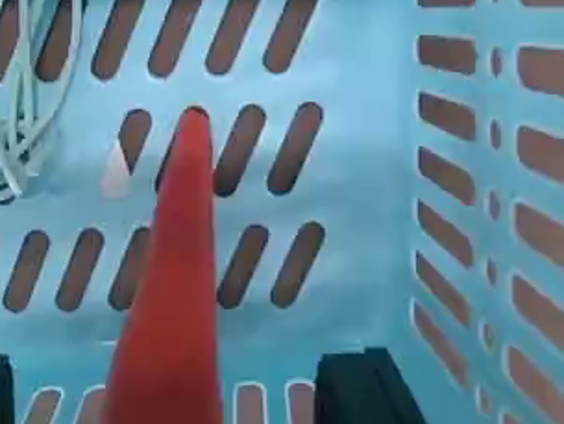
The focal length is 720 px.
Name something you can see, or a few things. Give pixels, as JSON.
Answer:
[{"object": "toy carrot", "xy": [159, 410]}]

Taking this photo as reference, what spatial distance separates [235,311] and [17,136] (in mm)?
111

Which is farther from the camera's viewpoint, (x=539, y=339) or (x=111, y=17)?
(x=111, y=17)

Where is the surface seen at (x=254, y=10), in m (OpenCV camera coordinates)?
(-0.010, -0.075, 0.261)

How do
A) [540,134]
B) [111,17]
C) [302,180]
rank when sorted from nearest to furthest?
[540,134] → [111,17] → [302,180]

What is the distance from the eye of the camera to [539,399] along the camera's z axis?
0.186 metres

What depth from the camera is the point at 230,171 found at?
277mm

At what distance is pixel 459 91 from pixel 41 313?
0.184 meters

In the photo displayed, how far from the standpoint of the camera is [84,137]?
0.886ft

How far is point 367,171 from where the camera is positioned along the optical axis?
0.279m

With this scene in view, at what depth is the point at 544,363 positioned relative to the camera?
0.181m

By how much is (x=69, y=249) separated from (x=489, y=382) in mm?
162

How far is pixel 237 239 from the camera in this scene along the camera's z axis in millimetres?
285

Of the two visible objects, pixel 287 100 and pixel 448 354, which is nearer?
pixel 448 354

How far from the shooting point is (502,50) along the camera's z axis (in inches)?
7.26

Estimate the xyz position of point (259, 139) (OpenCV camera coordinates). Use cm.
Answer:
(-0.9, -2.8, 27.5)

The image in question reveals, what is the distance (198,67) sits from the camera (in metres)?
0.266
